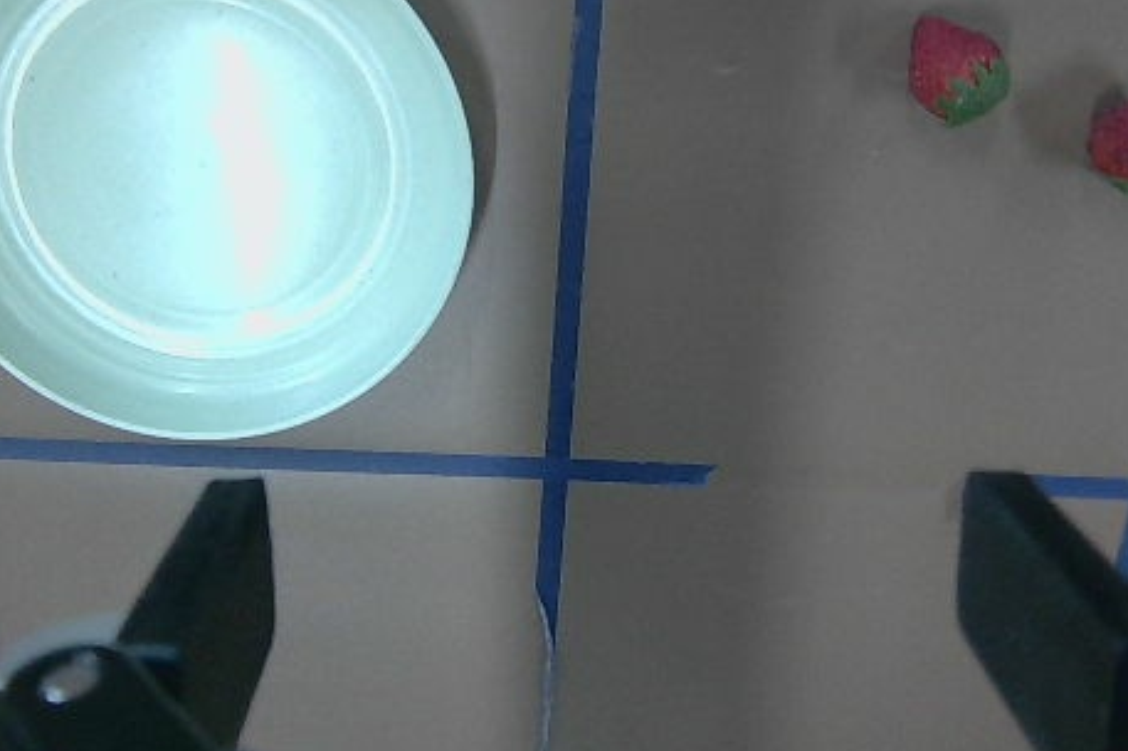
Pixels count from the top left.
[request] I'm curious how wide the strawberry at (958, 65) is.
(A) 5.0 centimetres
(B) 1.9 centimetres
(C) 3.0 centimetres
[reply] (C)
[request] distance camera the strawberry at (958, 65)
(A) 18.8 centimetres
(B) 38.4 centimetres
[reply] (B)
